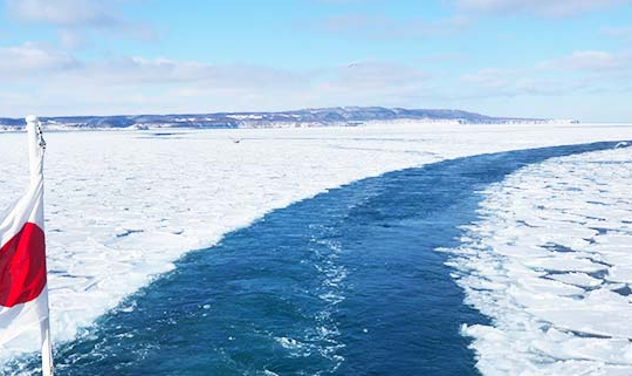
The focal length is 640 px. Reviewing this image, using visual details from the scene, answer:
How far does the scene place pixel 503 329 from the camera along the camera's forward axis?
34.5 ft

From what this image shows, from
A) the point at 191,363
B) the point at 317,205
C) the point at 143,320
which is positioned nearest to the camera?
the point at 191,363

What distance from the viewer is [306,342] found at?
1013 centimetres

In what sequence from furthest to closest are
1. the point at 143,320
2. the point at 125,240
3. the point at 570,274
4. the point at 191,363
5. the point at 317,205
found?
the point at 317,205
the point at 125,240
the point at 570,274
the point at 143,320
the point at 191,363

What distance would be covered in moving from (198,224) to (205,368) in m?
10.0

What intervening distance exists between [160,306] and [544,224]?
40.7 feet

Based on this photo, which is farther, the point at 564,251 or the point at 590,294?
the point at 564,251

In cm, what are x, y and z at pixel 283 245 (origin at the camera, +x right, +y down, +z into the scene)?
(-86, 152, 1661)

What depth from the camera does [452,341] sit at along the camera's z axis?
399 inches

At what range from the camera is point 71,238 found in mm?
16610

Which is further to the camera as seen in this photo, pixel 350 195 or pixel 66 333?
pixel 350 195

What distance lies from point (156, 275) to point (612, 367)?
8.69 metres

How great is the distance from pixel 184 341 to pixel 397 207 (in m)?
13.9

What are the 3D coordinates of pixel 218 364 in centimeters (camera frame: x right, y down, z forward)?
(-144, 259, 923)

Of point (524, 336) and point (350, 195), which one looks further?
point (350, 195)

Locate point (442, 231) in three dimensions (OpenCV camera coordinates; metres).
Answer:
(3.63, 1.28, 18.71)

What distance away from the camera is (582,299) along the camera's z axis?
11.9 meters

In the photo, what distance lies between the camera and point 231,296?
12.2m

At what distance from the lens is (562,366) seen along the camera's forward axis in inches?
356

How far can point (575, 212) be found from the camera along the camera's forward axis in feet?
70.5

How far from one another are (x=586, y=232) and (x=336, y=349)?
1090 cm

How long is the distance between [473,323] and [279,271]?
480 cm

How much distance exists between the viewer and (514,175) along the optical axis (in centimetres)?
3481
